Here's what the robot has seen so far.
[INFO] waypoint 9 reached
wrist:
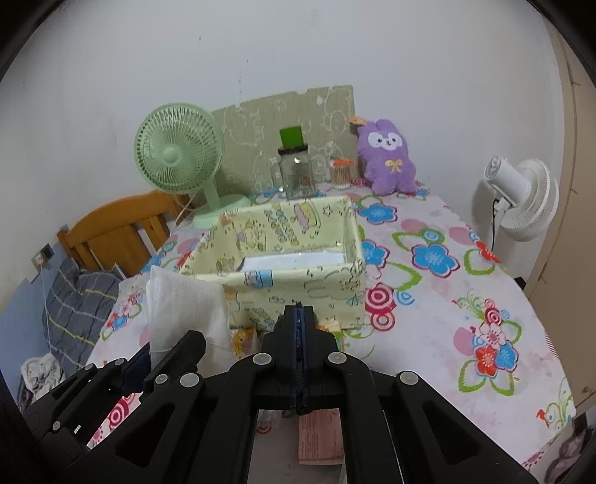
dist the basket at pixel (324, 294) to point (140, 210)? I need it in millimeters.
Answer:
782 millimeters
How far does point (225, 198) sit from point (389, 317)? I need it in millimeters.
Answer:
549 millimeters
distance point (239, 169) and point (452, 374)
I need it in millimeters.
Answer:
692 millimeters
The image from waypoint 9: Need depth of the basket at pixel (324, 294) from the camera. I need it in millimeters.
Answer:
213 millimeters
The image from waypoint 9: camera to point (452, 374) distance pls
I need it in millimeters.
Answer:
170 millimeters
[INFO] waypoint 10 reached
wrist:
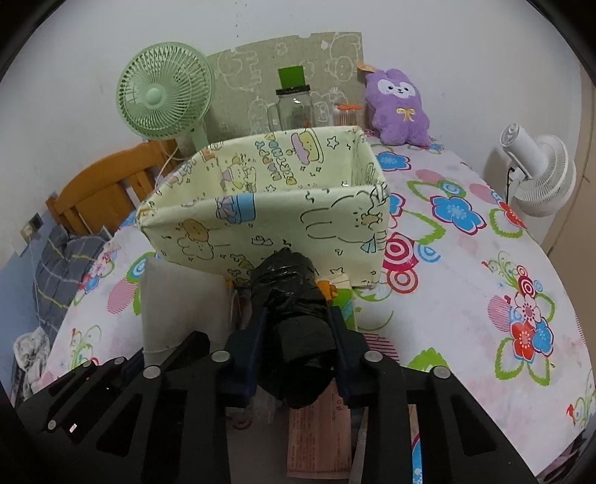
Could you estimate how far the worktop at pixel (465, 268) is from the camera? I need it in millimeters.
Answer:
182 millimeters
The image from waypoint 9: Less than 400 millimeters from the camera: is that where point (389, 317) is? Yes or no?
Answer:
yes
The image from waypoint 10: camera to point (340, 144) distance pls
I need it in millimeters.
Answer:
236 millimeters
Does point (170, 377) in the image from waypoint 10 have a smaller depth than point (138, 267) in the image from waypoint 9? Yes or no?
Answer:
yes
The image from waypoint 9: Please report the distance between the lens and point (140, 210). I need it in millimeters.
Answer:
682 millimeters
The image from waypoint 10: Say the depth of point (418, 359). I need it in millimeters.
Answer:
139 millimeters
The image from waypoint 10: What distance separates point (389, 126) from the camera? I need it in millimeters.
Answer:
402 millimeters
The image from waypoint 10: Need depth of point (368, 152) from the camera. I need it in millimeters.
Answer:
163 millimeters
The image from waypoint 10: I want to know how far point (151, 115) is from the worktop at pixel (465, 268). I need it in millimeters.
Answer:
543 millimeters
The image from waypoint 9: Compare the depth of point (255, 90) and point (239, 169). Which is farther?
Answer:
point (239, 169)
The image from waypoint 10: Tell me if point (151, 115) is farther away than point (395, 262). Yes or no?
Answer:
yes
